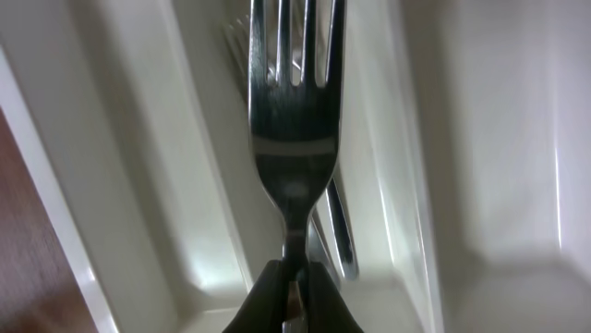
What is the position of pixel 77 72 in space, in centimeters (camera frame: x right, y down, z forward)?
(-14.6, -6.3, 20.1)

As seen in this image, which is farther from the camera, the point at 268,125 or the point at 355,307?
the point at 355,307

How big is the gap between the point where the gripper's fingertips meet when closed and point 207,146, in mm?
95

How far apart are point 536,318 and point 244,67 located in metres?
0.23

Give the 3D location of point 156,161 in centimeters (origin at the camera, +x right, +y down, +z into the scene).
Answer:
(-10.0, -0.3, 21.9)

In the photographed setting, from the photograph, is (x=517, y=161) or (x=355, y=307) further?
(x=355, y=307)

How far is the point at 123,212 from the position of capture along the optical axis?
21.8cm

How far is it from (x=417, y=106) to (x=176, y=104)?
0.522ft

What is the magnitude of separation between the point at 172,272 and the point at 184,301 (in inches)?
1.08

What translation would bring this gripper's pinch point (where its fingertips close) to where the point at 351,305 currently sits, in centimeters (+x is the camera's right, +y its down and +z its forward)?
(4.3, 6.6, 12.1)

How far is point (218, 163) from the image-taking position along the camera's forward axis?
0.17 metres

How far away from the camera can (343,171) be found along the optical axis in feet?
0.66

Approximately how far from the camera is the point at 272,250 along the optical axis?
0.21 m

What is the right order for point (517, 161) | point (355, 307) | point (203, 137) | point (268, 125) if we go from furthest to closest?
1. point (355, 307)
2. point (517, 161)
3. point (203, 137)
4. point (268, 125)

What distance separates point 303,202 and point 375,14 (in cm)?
13.9

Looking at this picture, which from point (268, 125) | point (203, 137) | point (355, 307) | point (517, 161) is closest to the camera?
point (268, 125)

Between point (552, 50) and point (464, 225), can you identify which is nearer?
point (552, 50)

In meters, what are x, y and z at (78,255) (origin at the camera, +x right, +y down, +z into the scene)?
(-0.136, 0.057, 0.188)

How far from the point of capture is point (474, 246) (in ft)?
0.66

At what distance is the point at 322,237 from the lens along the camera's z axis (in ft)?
0.70

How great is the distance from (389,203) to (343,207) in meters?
0.03

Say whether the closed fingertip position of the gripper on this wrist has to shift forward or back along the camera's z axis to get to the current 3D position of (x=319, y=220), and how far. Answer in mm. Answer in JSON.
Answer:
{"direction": "forward", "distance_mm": 116}

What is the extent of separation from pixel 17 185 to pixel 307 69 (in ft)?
0.93

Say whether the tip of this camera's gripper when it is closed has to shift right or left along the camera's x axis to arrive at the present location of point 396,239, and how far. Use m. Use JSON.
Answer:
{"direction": "right", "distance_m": 0.072}

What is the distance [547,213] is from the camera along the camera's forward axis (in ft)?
0.62

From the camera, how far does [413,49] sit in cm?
17.8

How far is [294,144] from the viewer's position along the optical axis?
0.09 m
